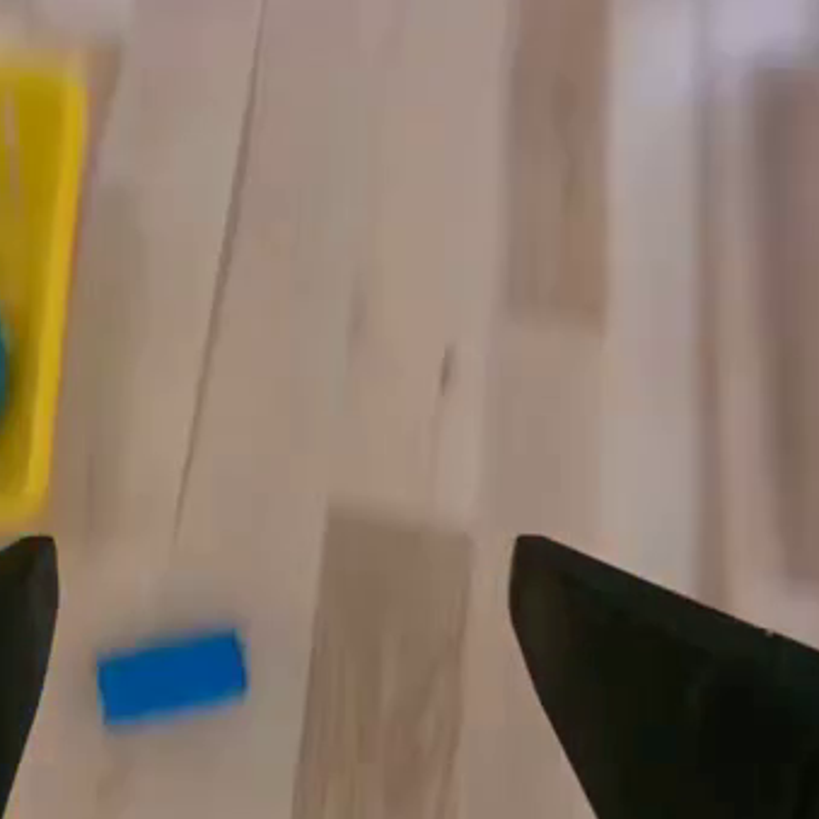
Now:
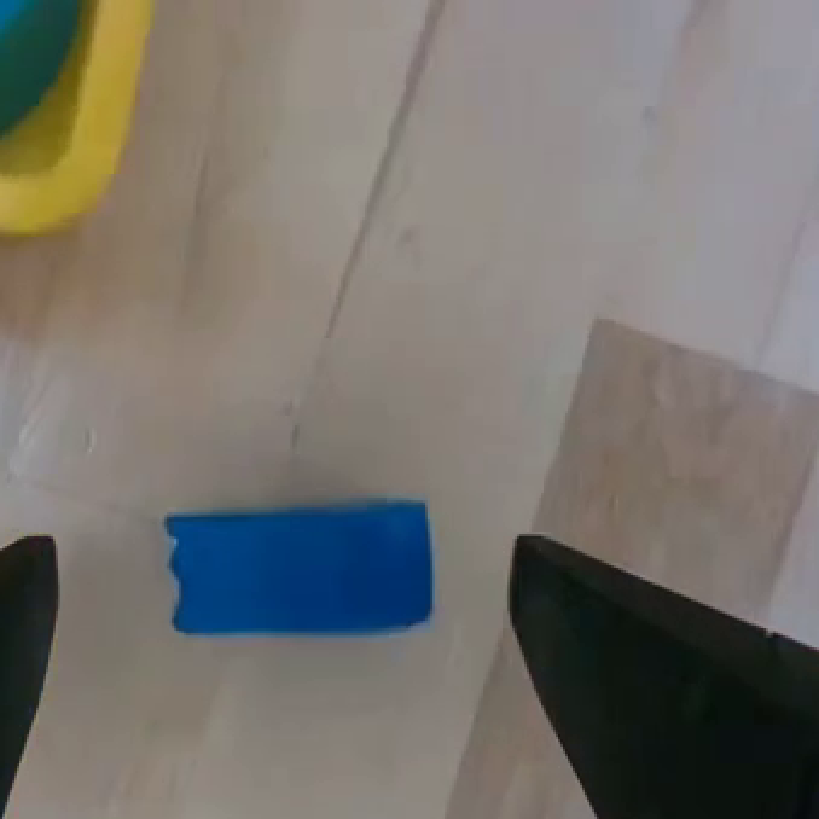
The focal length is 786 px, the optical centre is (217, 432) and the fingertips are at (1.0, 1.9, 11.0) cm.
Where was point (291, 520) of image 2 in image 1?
[162, 653]
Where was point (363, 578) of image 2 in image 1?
[204, 674]
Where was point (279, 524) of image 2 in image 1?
[156, 656]
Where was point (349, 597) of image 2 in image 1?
[198, 686]
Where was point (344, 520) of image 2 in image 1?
[189, 648]
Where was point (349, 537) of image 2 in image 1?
[193, 655]
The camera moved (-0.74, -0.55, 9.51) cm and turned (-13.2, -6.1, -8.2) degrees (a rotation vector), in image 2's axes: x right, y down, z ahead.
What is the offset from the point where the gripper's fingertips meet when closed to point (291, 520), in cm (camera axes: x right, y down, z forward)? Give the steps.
Same point in image 1: (162, 653)
Lens distortion: small
Corrected for the turn = (162, 653) rotated by (13.2, 6.1, 8.2) degrees = (229, 463)
Shift in x = 229 - 291 = -62 px
Pixels from centre = 229 - 217 = 12 px
Depth = (focal length * move right - pixels from centre * move ahead) / shift = (786 * (-0.74) - 12 * 9.51) / (-62) = (-581.64 - 114.12) / (-62) = -695.76 / (-62) = 11.2 cm
Right of the camera = (x - centre x) * depth / focal length = (291 - 217) * 11.2 / 786 = 1.1 cm
Down from the camera = (y - centre y) * depth / focal length = (520 - 432) * 11.2 / 786 = 1.3 cm
Offset = (right, down, depth) - fingertips = (1.1, 1.3, 11.2) - (1.0, 1.9, 11.0) = (0.1, -0.6, 0.2) cm
Would the fingertips close on that exact spot? yes
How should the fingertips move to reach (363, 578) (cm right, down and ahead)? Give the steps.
Same point in image 1: (204, 674)
Lens distortion: small
Corrected for the turn = (204, 674) rotated by (13.2, 6.1, 8.2) degrees = (266, 488)
Shift in x = 266 - 363 = -97 px
Pixels from centre = 266 - 217 = 49 px
Depth = (focal length * move right - pixels from centre * move ahead) / shift = (786 * (-0.74) - 49 * 9.51) / (-97) = (-581.64 - 465.99) / (-97) = -1047.63 / (-97) = 10.8 cm
Right of the camera = (x - centre x) * depth / focal length = (363 - 217) * 10.8 / 786 = 2.0 cm
Down from the camera = (y - centre y) * depth / focal length = (578 - 432) * 10.8 / 786 = 2.0 cm
Offset = (right, down, depth) - fingertips = (2.0, 2.0, 10.8) - (1.0, 1.9, 11.0) = (1.0, 0.1, -0.2) cm
Would the fingertips close on that exact spot? yes
